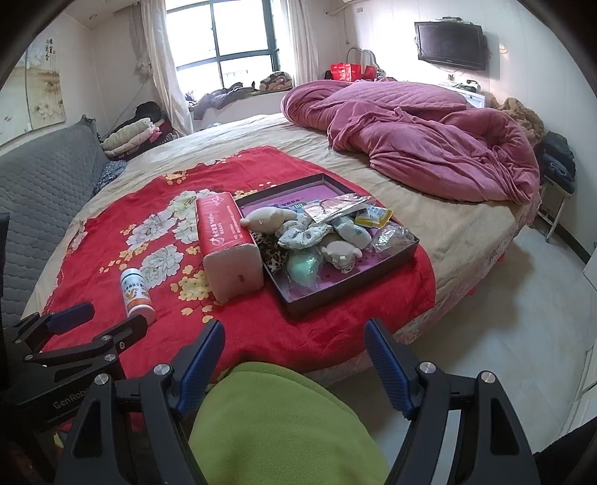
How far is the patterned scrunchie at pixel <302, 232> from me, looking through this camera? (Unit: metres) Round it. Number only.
0.30

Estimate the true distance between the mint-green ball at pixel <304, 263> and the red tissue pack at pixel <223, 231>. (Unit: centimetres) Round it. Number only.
12

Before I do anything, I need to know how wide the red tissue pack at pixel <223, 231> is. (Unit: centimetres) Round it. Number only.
7

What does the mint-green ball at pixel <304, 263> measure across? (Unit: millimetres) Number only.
48

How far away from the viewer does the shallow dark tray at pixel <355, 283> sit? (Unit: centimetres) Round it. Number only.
29

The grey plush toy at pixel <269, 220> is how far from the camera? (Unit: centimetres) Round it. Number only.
30

